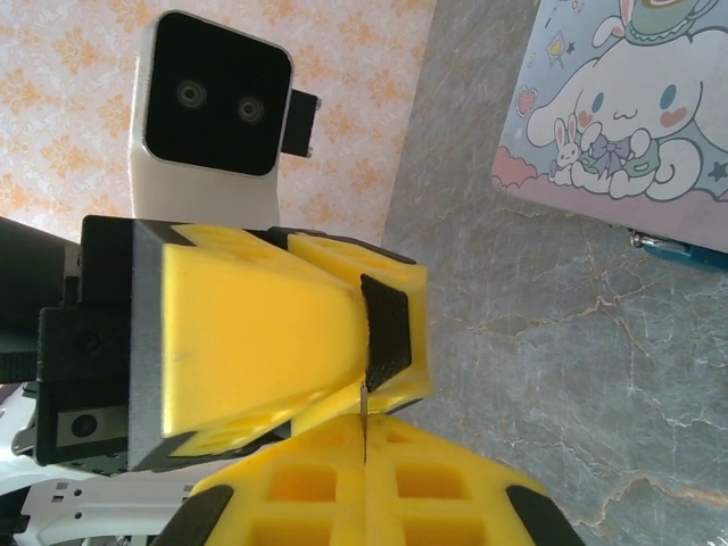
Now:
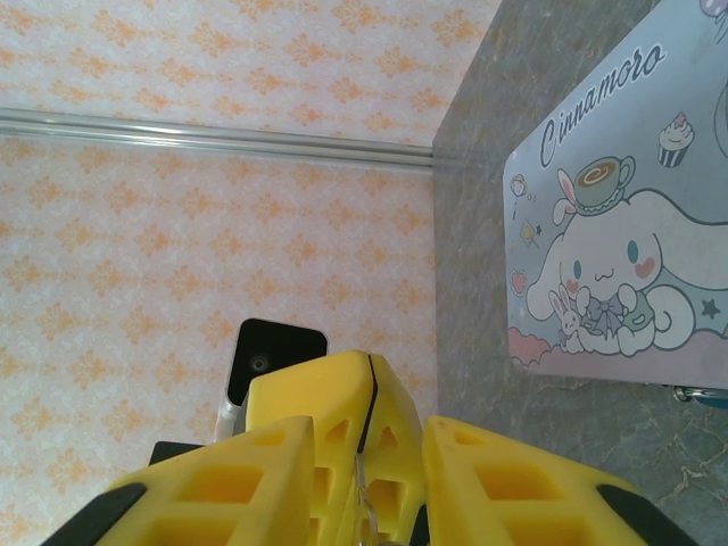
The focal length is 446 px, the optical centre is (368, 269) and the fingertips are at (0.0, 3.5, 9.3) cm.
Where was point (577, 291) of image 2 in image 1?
[587, 125]
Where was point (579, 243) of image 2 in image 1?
[612, 74]
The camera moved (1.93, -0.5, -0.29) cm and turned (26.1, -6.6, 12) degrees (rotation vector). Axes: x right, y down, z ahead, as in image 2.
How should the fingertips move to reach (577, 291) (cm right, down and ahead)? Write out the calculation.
Same point in image 1: (587, 125)
Lens distortion: small
Corrected for the turn = (587, 125) rotated by (-26.1, 6.6, -12) degrees = (624, 282)
Shift in x = 624 − 577 = 47 px
Pixels from centre = 624 − 368 = 256 px
Depth = (focal length × move right − pixels from centre × move ahead) ÷ shift = (446 × 1.93 − 256 × (-0.29)) ÷ 47 = (860.78 − (-74.24)) ÷ 47 = 935.02 ÷ 47 = 19.9 cm
Right of the camera = (x − centre x) × depth ÷ focal length = (577 − 368) × 19.9 ÷ 446 = 9.3 cm
Down from the camera = (y − centre y) × depth ÷ focal length = (291 − 269) × 19.9 ÷ 446 = 1.0 cm
From the fingertips = (right, down, depth) − fingertips = (9.3, 1.0, 19.9) − (0.0, 3.5, 9.3) = (9.3, -2.5, 10.6) cm
Between the fingers? no
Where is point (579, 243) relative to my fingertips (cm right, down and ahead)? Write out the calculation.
Same point in image 1: (612, 74)
Lens distortion: small
Corrected for the turn = (612, 74) rotated by (-26.1, 6.6, -12) degrees = (627, 234)
Shift in x = 627 − 579 = 48 px
Pixels from centre = 627 − 368 = 259 px
Depth = (focal length × move right − pixels from centre × move ahead) ÷ shift = (446 × 1.93 − 259 × (-0.29)) ÷ 48 = (860.78 − (-75.11)) ÷ 48 = 935.89 ÷ 48 = 19.5 cm
Right of the camera = (x − centre x) × depth ÷ focal length = (579 − 368) × 19.5 ÷ 446 = 9.2 cm
Down from the camera = (y − centre y) × depth ÷ focal length = (243 − 269) × 19.5 ÷ 446 = -1.1 cm
From the fingertips = (right, down, depth) − fingertips = (9.2, -1.1, 19.5) − (0.0, 3.5, 9.3) = (9.2, -4.6, 10.2) cm
Between the fingers? no
